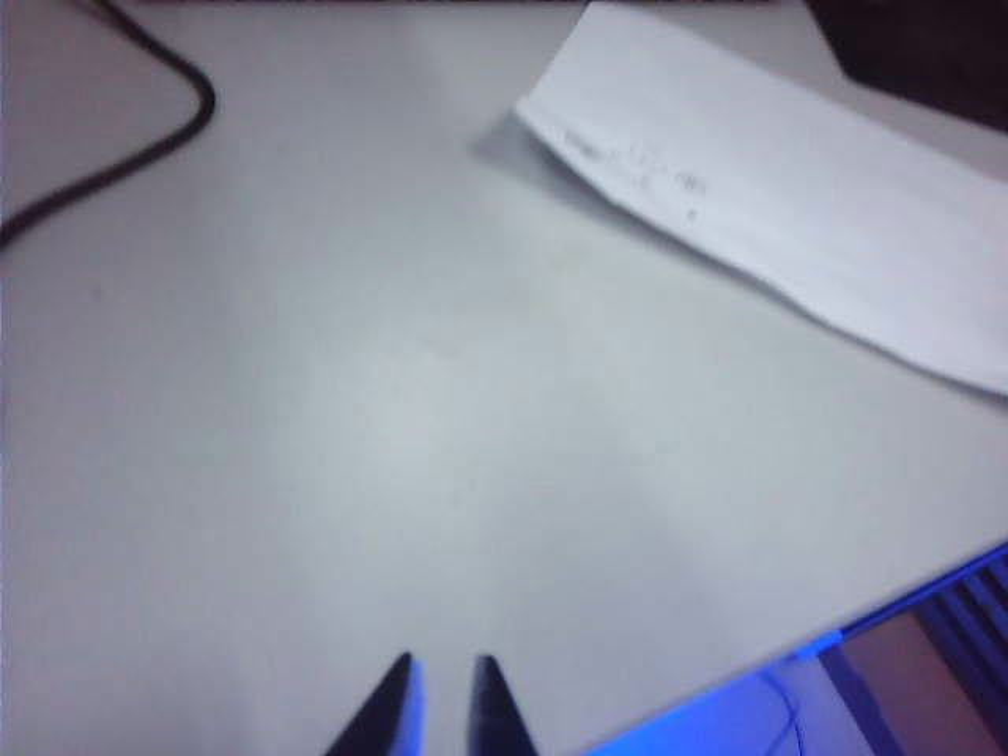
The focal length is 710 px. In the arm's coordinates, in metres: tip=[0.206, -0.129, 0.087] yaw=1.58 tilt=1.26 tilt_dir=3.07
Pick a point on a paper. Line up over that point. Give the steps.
Paper: at (879, 235)
Where the gripper would land: below the image
Error right in the image: about 0.206 m
Error up in the image: about 0.257 m
Image right, in the arm's axes = (cos(yaw), sin(yaw)) = (cos(1.58), sin(1.58)) = (-0.009, 1.000)
Image up, in the arm's axes = (-sin(yaw), cos(yaw)) = (-1.000, -0.009)
Move = error right * image right + error up * image up = 0.206 * (-0.009, 1.000) + 0.257 * (-1.000, -0.009) = (-0.259, 0.204) m
Target = tip + move = (0.206, -0.129) + (-0.259, 0.204) = (-0.053, 0.075) m
Distance to move = sqrt((-0.259)^2 + 0.204^2) = 0.330 m
Lined up already (within 0.02 m)? 0.330 >= 0.02, so no
